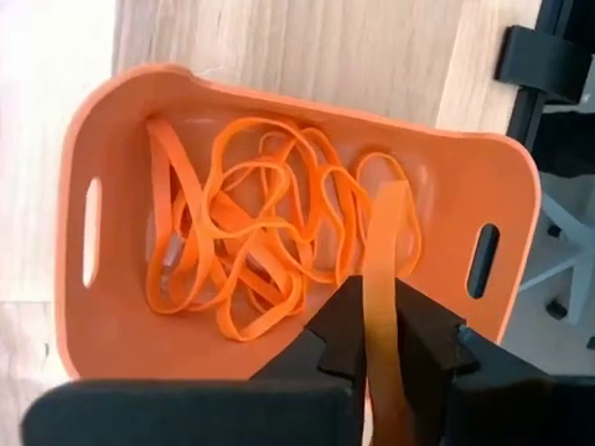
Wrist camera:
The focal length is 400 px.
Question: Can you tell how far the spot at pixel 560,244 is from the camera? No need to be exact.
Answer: 1205 millimetres.

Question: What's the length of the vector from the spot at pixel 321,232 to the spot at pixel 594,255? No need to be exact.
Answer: 1311 millimetres.

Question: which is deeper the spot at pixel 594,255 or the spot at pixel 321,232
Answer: The spot at pixel 594,255.

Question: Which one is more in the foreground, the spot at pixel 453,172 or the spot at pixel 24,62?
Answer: The spot at pixel 24,62.

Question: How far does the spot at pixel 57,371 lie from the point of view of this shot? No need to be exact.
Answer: 178 millimetres.

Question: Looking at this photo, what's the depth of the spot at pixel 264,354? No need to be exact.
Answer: 161 millimetres.

